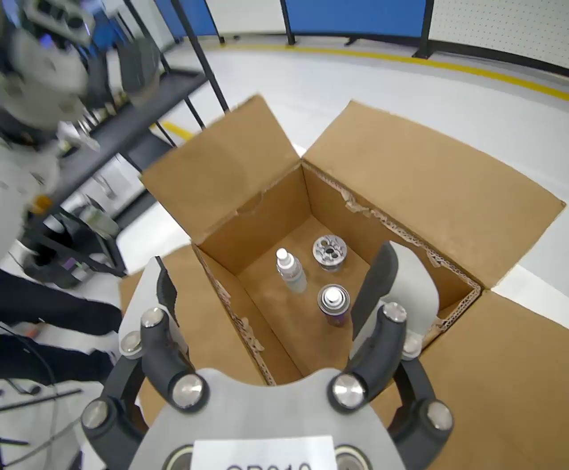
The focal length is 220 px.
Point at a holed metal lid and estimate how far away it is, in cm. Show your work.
Pixel: (329, 251)
Endpoints: (317, 238), (342, 263)
Apparent size = √((342 − 317)² + (263 − 238)²) = 35 px
True size ≈ 6.2 cm
Distance = focal length × true size / apparent size = 220 × 6.2 / 35 = 39.0 cm
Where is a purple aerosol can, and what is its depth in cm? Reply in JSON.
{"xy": [333, 305], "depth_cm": 28.6}
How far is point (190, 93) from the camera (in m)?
0.690
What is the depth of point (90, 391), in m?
0.995
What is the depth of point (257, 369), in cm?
22.2
